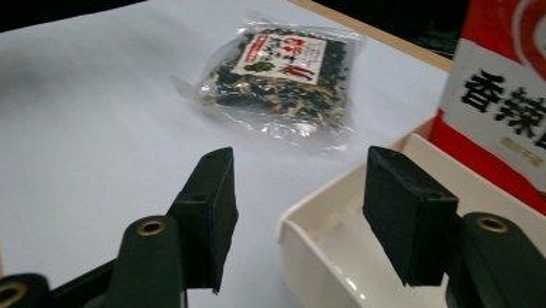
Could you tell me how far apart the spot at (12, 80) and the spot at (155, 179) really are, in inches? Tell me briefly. About 11 inches, straight-line.
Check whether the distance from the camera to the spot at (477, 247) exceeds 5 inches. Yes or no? No.
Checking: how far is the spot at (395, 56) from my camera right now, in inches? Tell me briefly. 17 inches, roughly.
